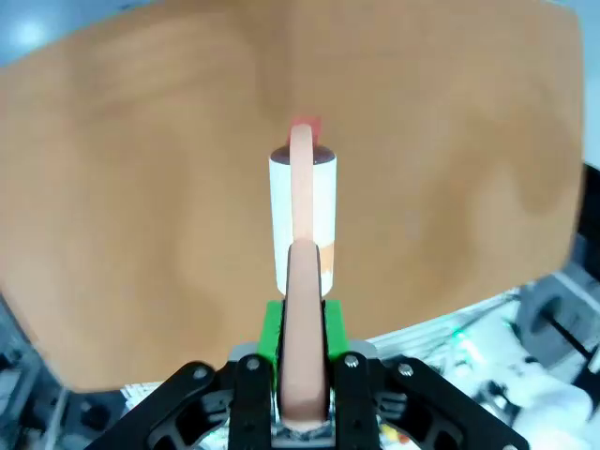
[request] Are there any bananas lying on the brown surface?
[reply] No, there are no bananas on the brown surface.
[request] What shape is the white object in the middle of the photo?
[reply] Roughly cylindrical
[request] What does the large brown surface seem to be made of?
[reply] It seems to be made of wood or a wood-like board.
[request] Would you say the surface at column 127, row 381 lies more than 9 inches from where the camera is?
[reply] Yes
